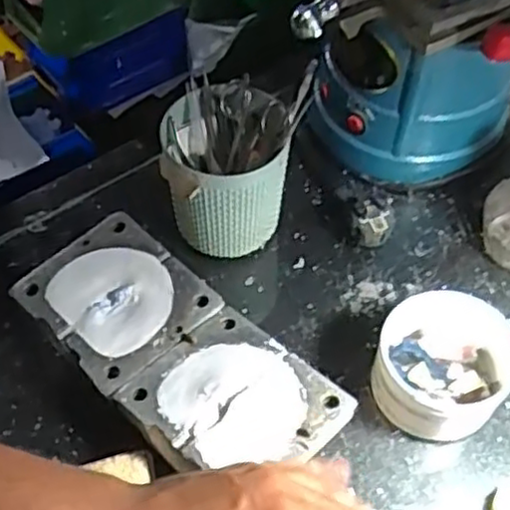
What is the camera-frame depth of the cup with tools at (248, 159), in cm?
57.9
